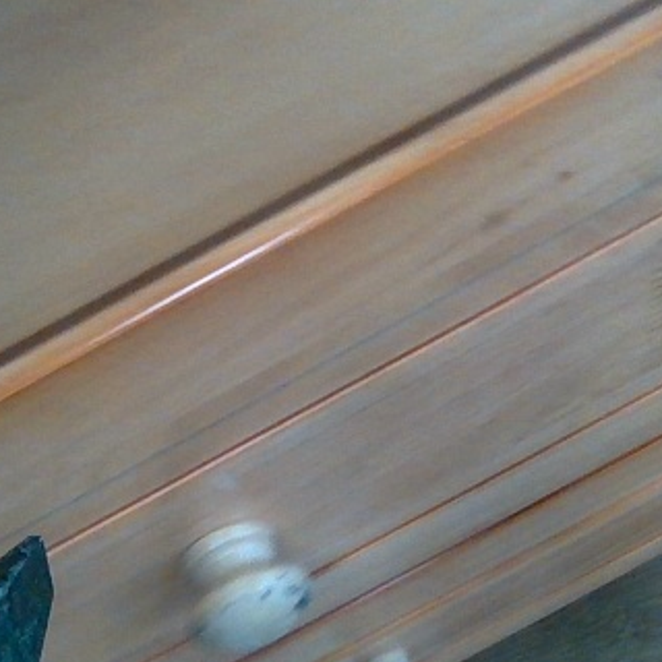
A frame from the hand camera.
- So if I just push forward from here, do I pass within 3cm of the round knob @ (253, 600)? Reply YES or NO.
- NO
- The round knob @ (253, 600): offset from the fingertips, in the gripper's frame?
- left by 1.8cm, down by 4.5cm, forward by 3.6cm
